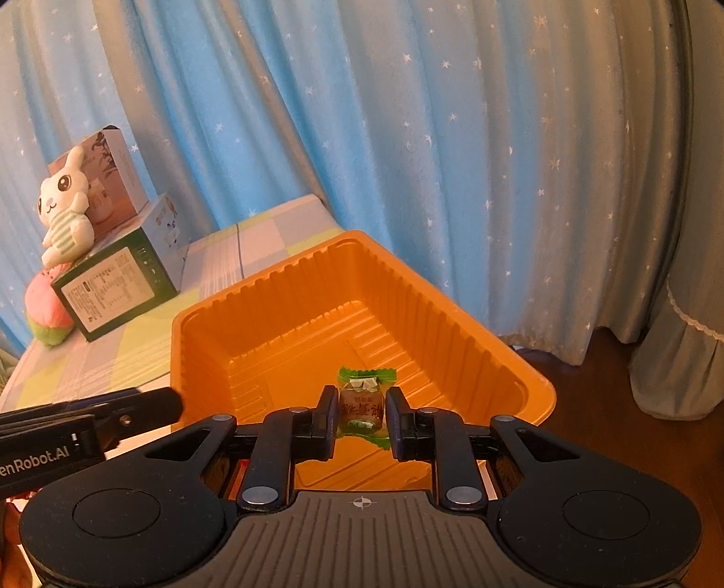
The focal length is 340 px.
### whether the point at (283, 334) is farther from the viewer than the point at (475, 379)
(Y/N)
Y

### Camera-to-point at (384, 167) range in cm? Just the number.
76.8

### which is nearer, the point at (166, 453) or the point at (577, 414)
point at (166, 453)

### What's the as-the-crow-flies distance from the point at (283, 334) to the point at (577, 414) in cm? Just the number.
102.9

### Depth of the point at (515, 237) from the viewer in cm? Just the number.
89.6

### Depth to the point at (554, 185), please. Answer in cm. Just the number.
78.3

